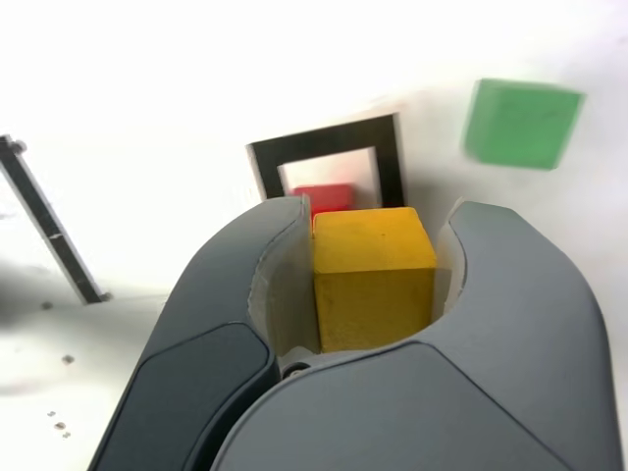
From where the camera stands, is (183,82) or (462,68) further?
(183,82)

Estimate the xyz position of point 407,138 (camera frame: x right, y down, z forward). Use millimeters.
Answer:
(61, -61, 242)

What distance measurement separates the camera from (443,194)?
0.257 m

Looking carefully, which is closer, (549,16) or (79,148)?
(549,16)

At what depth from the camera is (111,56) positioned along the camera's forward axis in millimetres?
239

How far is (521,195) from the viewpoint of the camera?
0.251 meters

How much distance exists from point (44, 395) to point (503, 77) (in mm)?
515

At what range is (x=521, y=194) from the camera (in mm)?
251

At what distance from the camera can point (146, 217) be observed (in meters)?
0.290

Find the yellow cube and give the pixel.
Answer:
(375, 276)

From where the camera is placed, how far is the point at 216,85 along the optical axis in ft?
0.786

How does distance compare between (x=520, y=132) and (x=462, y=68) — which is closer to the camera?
(x=520, y=132)

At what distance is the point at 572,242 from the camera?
0.861 feet

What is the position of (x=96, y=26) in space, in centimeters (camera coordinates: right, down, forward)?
(-13.1, -12.8, 23.1)

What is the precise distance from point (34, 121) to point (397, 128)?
248 millimetres

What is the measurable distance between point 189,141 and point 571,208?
25.9cm

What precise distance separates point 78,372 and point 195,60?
0.333 m

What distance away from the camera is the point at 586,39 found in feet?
0.679
